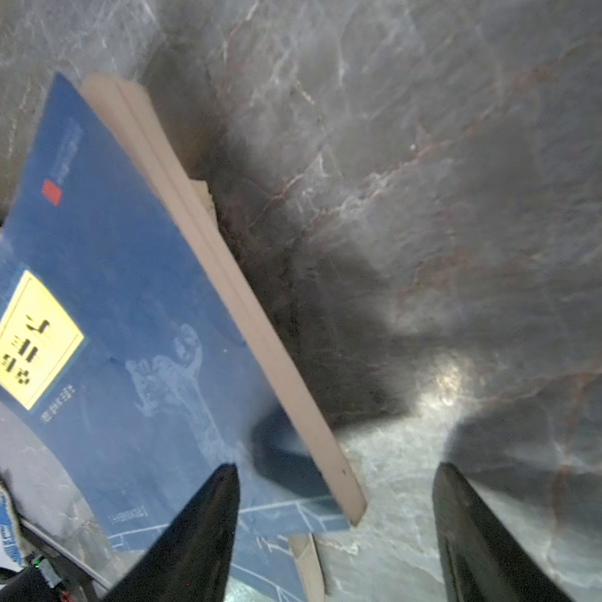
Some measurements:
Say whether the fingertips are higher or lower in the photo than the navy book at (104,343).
lower
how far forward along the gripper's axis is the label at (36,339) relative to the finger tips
5.6 cm
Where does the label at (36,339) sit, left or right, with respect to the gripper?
left
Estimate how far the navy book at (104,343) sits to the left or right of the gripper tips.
left 8.0 cm
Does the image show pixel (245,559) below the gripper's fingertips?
yes
